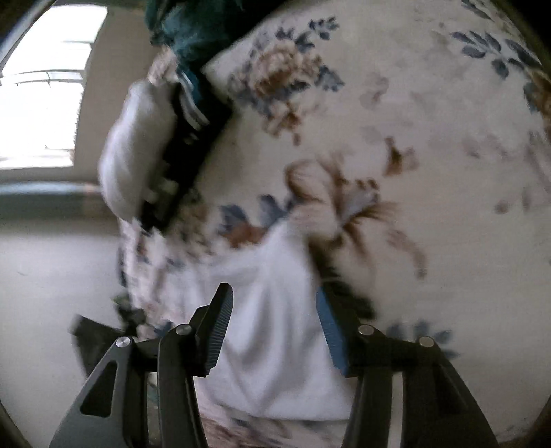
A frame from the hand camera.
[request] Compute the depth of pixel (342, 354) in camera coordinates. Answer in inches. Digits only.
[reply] 3
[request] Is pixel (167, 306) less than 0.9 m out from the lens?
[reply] yep
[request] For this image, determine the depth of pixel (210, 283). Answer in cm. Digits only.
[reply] 32
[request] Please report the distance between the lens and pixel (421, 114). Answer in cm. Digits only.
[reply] 13
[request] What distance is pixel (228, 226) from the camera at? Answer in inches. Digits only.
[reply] 12
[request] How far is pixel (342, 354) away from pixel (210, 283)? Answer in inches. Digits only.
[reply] 11
